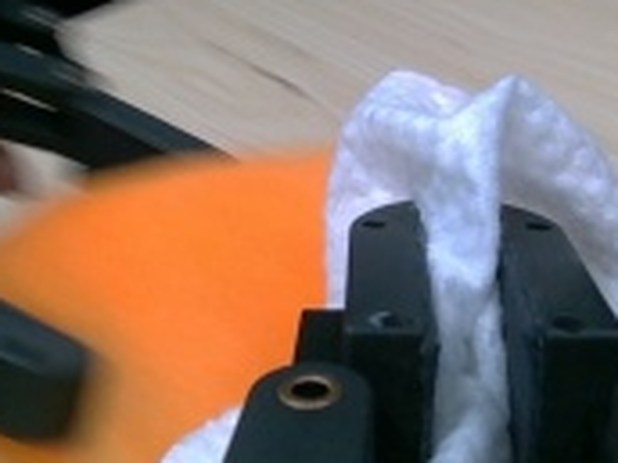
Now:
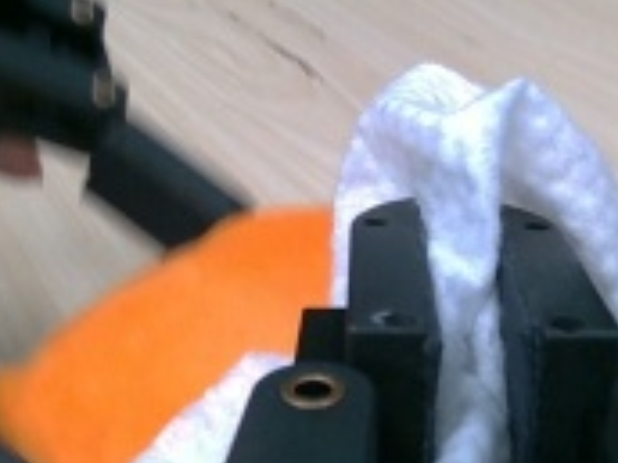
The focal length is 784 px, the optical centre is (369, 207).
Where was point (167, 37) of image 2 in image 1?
[151, 73]
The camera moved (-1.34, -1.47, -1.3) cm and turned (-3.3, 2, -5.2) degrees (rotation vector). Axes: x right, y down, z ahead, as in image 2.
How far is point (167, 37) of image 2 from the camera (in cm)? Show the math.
In image 1: (151, 73)
Lens distortion: small
Without the rotation = (151, 73) rotated by (3.3, -2, 5.2) degrees = (134, 3)
Disparity in y = 3 - 37 = -34 px
Pixels from centre = 3 - 207 = -204 px
Depth = (focal length · move down - pixels from centre · move ahead) / disparity = (784 · (-1.47) - (-204) · (-1.3)) / (-34) = (-1152.48 - 265.2) / (-34) = -1417.68 / (-34) = 41.7 cm
